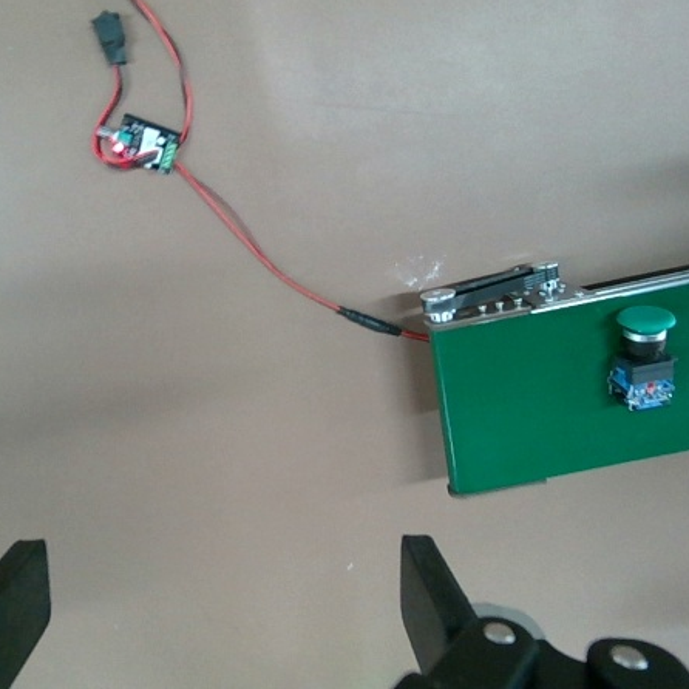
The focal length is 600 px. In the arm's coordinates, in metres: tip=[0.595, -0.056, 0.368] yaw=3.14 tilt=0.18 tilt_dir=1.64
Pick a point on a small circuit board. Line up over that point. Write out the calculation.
Small circuit board: pixel (139, 136)
Where the gripper would land: (248, 281)
Offset right in the picture ≈ -0.085 m
Offset up in the picture ≈ 0.124 m
Picture right, in the arm's axes = (cos(yaw), sin(yaw)) = (cos(3.14), sin(3.14)) = (-1.000, 0.002)
Picture up, in the arm's axes = (-sin(yaw), cos(yaw)) = (-0.002, -1.000)
Move = offset right · picture right + offset up · picture up = -0.085 · (-1.000, 0.002) + 0.124 · (-0.002, -1.000) = (0.085, -0.124) m
Target = tip + move = (0.595, -0.056) + (0.085, -0.124) = (0.680, -0.180) m
Distance to move = √(0.085² + (-0.124)²) = 0.150 m
Lined up before moving (within 0.02 m)? 0.150 ≥ 0.02, so no
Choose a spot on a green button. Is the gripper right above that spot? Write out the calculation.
Green button: pixel (643, 319)
Where the gripper would land: (248, 281)
Offset right in the picture ≈ 0.308 m
Offset up in the picture ≈ -0.021 m
Picture right, in the arm's axes = (cos(yaw), sin(yaw)) = (cos(3.14), sin(3.14)) = (-1.000, 0.002)
Picture up, in the arm's axes = (-sin(yaw), cos(yaw)) = (-0.002, -1.000)
Move = offset right · picture right + offset up · picture up = 0.308 · (-1.000, 0.002) + (-0.021) · (-0.002, -1.000) = (-0.308, 0.022) m
Target = tip + move = (0.595, -0.056) + (-0.308, 0.022) = (0.287, -0.034) m
Distance to move = √((-0.308)² + 0.022²) = 0.309 m
Lined up (within 0.02 m)? 0.309 ≥ 0.02, so no
